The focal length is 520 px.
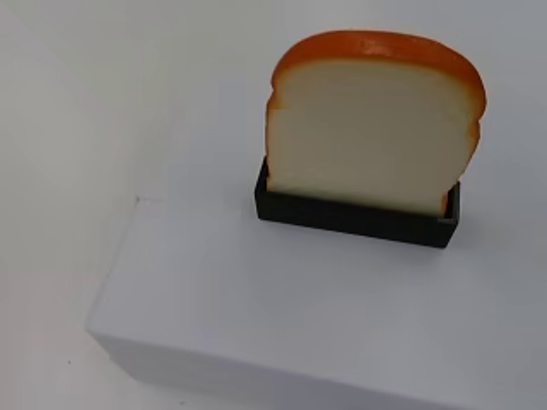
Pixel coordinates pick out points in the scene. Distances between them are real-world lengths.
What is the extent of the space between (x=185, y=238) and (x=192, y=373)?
8.8cm

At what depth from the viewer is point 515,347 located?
292 millimetres

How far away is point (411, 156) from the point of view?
0.906ft

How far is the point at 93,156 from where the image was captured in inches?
19.74

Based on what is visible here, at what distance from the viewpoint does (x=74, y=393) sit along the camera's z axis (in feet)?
1.270

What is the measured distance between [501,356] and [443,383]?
0.037m

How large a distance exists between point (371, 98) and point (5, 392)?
1.128 ft

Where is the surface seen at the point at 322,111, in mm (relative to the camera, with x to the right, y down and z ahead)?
(23, -47, 263)

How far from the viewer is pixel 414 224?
0.312 metres

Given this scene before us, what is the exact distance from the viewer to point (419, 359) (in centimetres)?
29.1

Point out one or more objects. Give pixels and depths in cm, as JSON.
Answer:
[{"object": "bread slice", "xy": [373, 128], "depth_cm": 26.5}]

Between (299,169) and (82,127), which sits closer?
(299,169)

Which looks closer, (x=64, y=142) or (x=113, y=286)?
(x=113, y=286)

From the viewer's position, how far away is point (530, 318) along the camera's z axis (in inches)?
11.82

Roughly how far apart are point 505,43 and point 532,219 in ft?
0.888

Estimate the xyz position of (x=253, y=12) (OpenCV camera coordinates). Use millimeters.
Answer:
(-25, -220, 596)

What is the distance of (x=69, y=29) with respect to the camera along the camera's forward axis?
59.7 centimetres

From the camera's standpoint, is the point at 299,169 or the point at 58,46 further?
the point at 58,46
